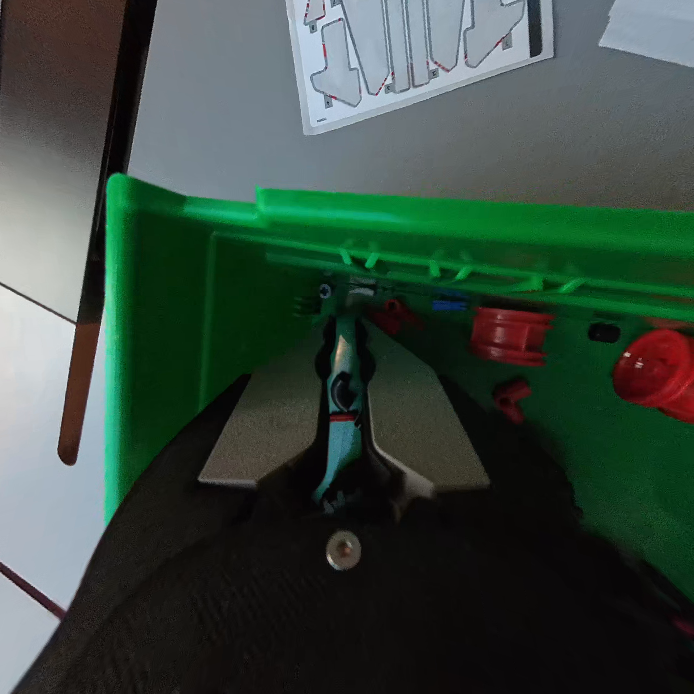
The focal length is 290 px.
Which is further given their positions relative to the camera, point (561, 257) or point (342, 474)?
point (342, 474)

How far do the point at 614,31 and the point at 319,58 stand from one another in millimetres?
122

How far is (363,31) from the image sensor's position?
135mm

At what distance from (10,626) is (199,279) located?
0.478 meters

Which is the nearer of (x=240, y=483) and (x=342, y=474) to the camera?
(x=240, y=483)

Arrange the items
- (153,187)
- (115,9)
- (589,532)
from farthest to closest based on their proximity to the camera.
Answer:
(115,9) → (589,532) → (153,187)

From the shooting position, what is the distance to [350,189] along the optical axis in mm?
148

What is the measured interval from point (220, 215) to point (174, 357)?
0.042 m

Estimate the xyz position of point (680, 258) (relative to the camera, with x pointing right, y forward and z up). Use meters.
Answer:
(0.050, 0.044, 0.013)

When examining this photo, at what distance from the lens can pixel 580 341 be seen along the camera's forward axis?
0.427 ft

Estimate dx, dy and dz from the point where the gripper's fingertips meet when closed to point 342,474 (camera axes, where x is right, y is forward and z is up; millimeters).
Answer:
(-2, 10, -86)

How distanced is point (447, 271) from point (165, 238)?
70 mm

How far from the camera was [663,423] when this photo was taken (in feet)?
0.417

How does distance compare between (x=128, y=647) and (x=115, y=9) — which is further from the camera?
(x=115, y=9)

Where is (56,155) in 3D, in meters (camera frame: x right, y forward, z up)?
(-0.189, 0.189, 0.125)

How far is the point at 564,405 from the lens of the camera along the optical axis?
13.6 centimetres

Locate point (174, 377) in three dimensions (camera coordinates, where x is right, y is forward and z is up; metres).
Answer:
(-0.050, 0.084, -0.009)

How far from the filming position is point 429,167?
0.138 m

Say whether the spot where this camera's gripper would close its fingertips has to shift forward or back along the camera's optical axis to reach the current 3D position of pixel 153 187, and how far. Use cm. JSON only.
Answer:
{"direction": "back", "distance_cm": 8.9}

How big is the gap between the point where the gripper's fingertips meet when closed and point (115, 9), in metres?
0.217

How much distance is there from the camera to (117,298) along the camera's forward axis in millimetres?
66

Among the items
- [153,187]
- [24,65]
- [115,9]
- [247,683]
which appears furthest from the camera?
[24,65]

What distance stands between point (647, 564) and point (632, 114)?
0.199m

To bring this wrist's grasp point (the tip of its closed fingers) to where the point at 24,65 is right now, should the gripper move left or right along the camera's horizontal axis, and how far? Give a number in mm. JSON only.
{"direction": "left", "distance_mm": 204}

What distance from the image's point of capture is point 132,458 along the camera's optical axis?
0.079m

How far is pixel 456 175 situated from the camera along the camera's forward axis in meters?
0.135

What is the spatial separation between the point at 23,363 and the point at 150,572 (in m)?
0.286
